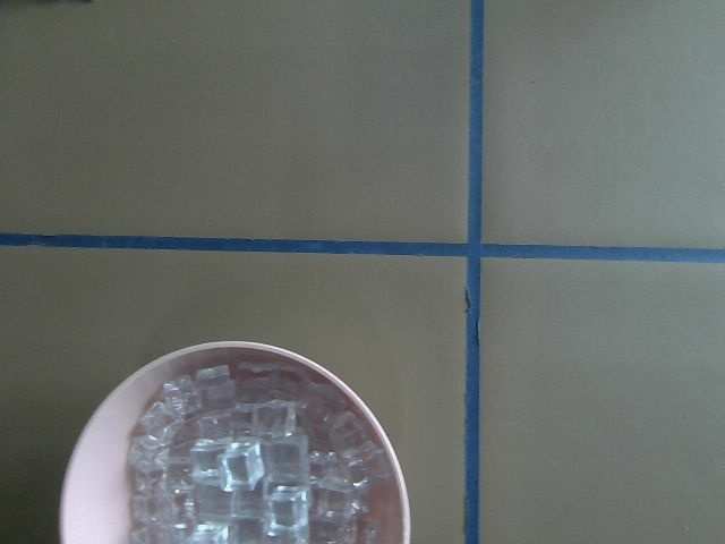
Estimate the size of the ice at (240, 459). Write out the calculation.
Physical span ≈ 2.9 cm
Endpoints: (239, 441), (242, 488)
Apparent span = √((242 - 239)² + (488 - 441)²) = 47 px
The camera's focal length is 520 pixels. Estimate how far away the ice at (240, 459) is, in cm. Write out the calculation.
Distance from the camera = focal length × physical span / apparent span = 520 × 2.9 / 47 = 32.1 cm
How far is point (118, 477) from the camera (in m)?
0.347
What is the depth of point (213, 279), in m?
0.412
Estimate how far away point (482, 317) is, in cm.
39.7
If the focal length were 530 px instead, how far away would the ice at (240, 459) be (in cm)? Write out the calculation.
Distance from the camera = focal length × physical span / apparent span = 530 × 2.9 / 47 = 32.7 cm
